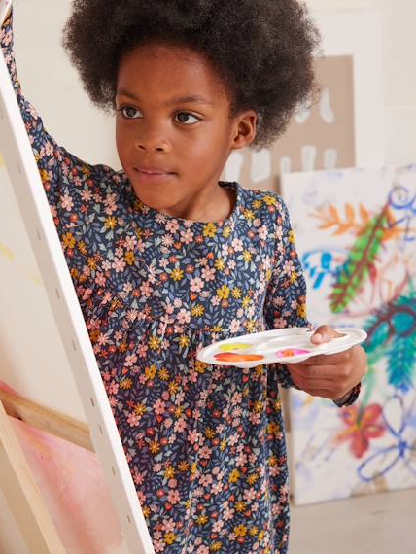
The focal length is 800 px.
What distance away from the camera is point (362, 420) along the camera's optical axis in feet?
7.08

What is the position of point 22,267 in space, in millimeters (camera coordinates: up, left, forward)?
(9, 175, 760)

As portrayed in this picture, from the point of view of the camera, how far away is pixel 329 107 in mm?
1996

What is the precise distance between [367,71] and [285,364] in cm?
112

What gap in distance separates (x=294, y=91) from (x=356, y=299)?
108cm

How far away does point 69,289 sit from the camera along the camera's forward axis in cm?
64

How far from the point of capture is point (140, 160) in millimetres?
900

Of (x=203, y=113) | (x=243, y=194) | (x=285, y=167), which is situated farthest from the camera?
(x=285, y=167)

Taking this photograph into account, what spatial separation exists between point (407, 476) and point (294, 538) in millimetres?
399

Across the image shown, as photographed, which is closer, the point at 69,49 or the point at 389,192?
the point at 69,49

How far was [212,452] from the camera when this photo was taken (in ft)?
3.41

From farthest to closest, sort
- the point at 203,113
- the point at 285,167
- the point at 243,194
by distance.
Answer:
1. the point at 285,167
2. the point at 243,194
3. the point at 203,113

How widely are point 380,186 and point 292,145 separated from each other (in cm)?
26

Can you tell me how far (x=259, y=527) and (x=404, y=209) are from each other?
1186 mm

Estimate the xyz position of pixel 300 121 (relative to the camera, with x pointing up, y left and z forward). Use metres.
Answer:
(0.38, -0.23, 1.99)

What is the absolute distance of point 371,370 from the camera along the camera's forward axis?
2131mm

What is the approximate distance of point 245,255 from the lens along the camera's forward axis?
105cm

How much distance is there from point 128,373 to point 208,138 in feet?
0.97

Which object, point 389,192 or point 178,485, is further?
point 389,192

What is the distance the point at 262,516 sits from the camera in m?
1.12

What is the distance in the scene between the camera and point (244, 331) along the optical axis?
1036mm

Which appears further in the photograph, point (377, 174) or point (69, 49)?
point (377, 174)

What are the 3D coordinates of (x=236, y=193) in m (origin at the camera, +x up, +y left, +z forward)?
(0.11, -0.04, 1.10)
